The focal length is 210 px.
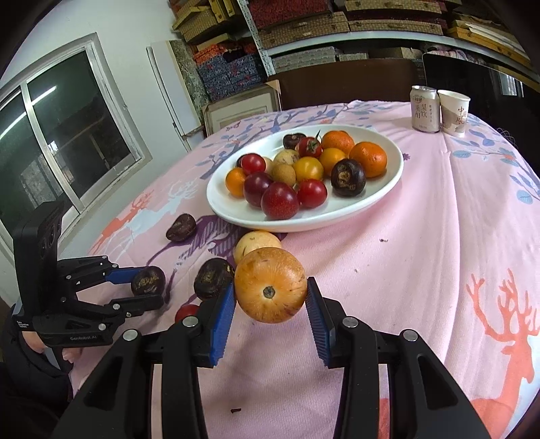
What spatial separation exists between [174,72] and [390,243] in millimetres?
1719

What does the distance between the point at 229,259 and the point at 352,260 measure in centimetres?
12.0

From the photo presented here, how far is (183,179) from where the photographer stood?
16.54 inches

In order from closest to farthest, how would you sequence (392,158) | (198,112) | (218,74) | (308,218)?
(308,218) → (392,158) → (218,74) → (198,112)

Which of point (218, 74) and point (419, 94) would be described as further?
point (218, 74)

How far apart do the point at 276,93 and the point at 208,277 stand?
4.068 ft

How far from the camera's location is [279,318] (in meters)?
0.10

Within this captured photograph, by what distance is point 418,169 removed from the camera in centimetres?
21.9

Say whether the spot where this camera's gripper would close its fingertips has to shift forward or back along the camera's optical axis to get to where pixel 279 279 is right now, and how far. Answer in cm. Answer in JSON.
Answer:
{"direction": "back", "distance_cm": 2.6}

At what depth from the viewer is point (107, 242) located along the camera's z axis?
1.079 ft

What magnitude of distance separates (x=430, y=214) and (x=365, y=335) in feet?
0.55

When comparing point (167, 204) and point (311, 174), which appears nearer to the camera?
point (311, 174)

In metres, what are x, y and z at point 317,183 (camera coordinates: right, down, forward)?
(0.046, -0.047, 0.201)

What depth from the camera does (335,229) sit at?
19.5 cm

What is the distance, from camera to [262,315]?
4.13 inches

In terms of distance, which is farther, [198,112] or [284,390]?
[198,112]

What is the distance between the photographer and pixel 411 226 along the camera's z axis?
6.49 inches

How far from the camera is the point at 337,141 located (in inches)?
9.56

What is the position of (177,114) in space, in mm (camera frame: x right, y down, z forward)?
(-695, -851, 1252)

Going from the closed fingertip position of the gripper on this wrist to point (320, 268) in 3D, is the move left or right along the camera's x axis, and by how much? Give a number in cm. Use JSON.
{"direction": "right", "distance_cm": 4.0}

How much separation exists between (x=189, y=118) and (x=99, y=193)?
34.02 inches

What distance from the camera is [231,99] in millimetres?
1242

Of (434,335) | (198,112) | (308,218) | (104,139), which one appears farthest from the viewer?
(198,112)

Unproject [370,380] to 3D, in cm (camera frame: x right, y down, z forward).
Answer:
(2.9, 4.5, 4.4)

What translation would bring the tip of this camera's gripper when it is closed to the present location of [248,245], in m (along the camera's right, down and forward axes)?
(-0.020, -0.024, 0.043)

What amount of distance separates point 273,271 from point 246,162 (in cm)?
17.8

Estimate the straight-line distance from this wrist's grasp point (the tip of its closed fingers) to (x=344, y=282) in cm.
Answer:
6.1
